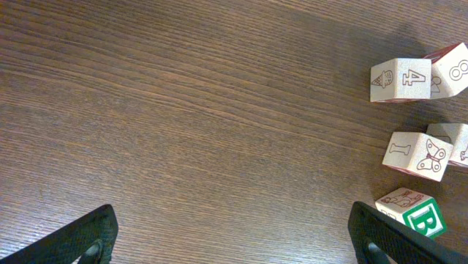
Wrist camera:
Which half of a non-mirrored copy of this photo contains the green block located at (423, 218), left or right?
Answer: Right
Which half of the photo could you skip when looking for the pale block located at (400, 76), left or right?
Answer: Left
Measuring distance in pixels from the image's bottom edge, which of the green block located at (423, 218) or the pale block located at (400, 76) is closer?
Answer: The green block
